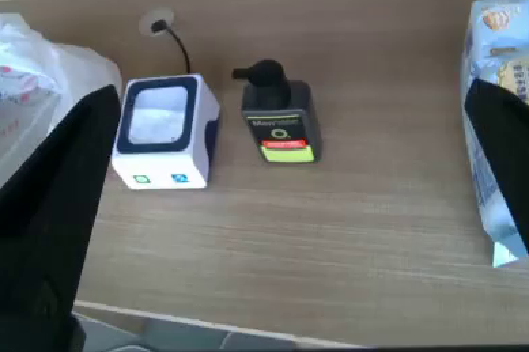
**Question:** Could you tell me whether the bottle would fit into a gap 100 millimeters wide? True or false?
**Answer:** true

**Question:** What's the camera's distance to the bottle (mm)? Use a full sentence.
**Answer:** Measured from the camera, the bottle is 396 millimeters away.

